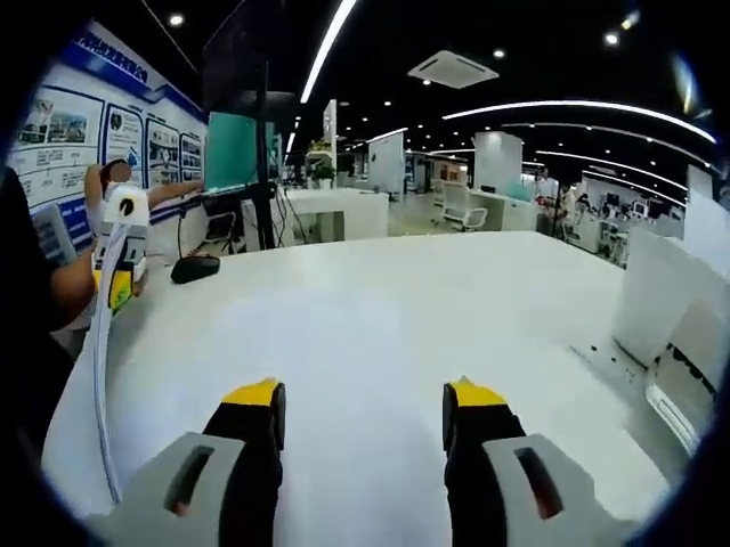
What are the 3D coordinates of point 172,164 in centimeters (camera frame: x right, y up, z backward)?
(-245.0, 144.5, -208.6)

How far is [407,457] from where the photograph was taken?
111 mm

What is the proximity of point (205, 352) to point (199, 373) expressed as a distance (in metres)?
0.029

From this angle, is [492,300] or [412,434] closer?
[412,434]

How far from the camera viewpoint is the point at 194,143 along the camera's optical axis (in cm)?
268.4

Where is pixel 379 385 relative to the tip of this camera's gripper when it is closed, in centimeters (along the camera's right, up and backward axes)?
(0.0, -2.7, -4.0)

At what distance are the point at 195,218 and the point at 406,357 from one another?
13.053ft

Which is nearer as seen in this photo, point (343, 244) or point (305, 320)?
point (305, 320)

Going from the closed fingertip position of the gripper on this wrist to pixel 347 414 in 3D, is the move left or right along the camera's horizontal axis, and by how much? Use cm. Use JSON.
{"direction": "left", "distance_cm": 2.3}

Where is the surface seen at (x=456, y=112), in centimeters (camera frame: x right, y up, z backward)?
(191.6, 341.2, -382.5)

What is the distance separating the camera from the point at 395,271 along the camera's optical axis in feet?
1.213

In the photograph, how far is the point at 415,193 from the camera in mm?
5063

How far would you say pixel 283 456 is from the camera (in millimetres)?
109

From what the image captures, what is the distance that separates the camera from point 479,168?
15.764 feet

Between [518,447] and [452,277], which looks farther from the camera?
[452,277]

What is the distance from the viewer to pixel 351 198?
5.934 feet

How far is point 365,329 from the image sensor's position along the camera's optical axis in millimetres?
234

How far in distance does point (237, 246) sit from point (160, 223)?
107.0cm

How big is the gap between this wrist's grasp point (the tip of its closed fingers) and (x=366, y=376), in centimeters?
5.5

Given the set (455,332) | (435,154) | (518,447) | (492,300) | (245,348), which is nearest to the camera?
(518,447)

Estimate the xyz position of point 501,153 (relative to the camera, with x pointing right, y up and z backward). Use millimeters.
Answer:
(3269, 2956, -4477)

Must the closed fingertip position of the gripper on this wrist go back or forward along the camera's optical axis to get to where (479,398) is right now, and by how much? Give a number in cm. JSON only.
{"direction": "back", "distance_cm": 4.5}

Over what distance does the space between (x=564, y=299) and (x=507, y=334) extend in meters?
0.166

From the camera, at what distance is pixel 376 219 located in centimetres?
191.1

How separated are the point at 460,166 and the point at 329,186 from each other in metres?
3.604

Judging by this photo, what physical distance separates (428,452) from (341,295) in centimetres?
21.5

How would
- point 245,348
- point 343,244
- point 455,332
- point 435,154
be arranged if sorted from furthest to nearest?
point 435,154
point 343,244
point 455,332
point 245,348
